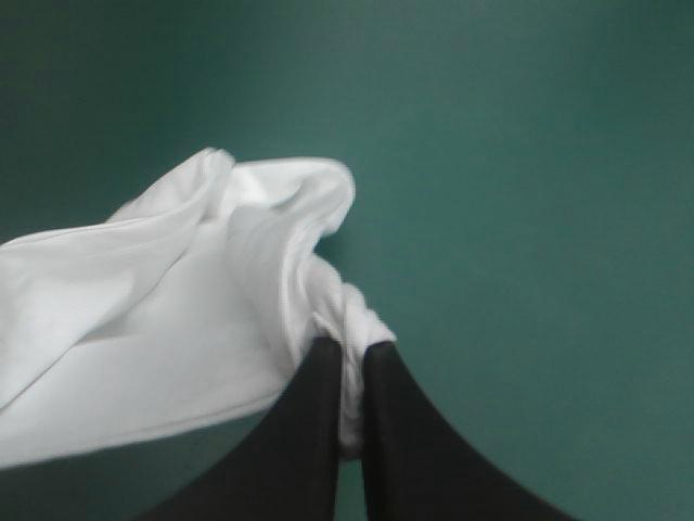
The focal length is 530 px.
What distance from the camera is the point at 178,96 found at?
15.21 inches

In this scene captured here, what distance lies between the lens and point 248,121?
15.18 inches

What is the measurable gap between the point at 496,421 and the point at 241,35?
12.78 inches

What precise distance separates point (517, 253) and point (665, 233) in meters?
0.108

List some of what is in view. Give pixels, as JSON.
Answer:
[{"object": "cloth", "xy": [184, 305]}]

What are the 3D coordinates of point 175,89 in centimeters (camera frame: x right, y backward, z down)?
(-12.3, -38.7, -10.5)

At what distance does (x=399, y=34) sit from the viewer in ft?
1.331

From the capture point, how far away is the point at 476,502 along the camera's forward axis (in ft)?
0.206

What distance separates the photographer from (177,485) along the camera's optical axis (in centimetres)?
33.0

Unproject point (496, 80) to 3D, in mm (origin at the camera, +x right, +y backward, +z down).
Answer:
(112, -402, -115)

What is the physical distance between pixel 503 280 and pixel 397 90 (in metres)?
0.157

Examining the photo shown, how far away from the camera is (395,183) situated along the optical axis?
0.381m

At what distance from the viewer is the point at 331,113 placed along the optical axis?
15.35 inches

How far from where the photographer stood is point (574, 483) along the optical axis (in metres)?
0.344

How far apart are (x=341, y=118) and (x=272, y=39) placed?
0.261 feet
